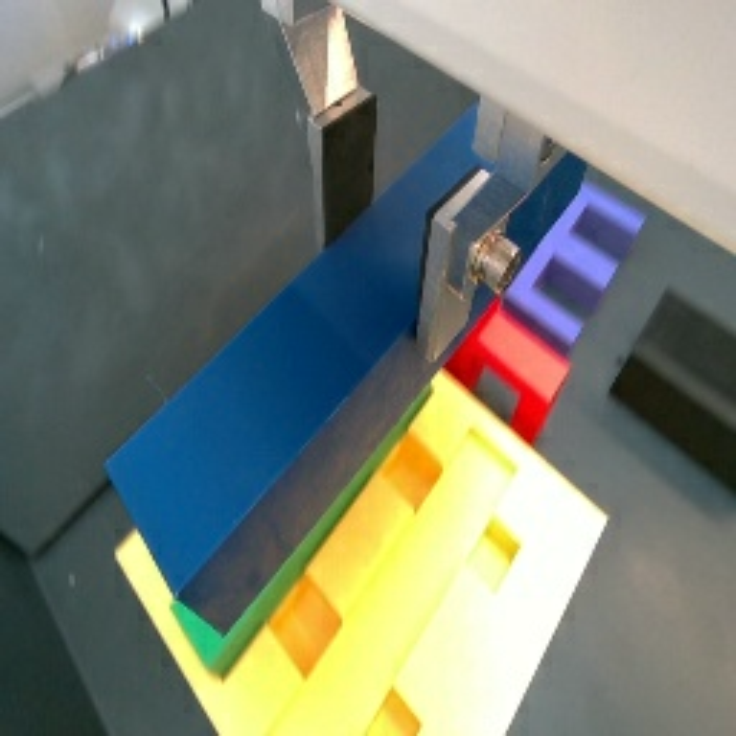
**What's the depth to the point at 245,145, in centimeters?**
41.8 centimeters.

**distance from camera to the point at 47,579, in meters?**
Depth: 0.342 meters.

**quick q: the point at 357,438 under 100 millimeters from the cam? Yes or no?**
No

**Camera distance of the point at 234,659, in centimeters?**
Maybe 26.3 centimeters.

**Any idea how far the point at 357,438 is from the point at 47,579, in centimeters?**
Approximately 31.8 centimeters.

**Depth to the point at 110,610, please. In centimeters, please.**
That's 33.0 centimeters.

